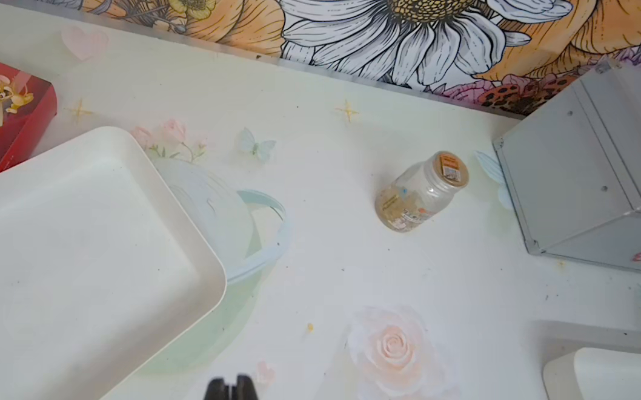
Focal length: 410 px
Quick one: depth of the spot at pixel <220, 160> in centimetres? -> 43.3 cm
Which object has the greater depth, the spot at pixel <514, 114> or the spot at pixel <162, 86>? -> the spot at pixel <514, 114>
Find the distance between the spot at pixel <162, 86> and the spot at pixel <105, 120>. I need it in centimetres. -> 8.0 cm
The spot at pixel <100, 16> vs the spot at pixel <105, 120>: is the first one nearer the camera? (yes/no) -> no
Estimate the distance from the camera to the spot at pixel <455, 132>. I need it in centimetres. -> 62.1 cm
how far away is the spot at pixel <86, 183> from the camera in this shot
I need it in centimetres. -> 35.2 cm
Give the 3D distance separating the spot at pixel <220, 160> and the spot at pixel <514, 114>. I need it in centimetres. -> 50.6 cm
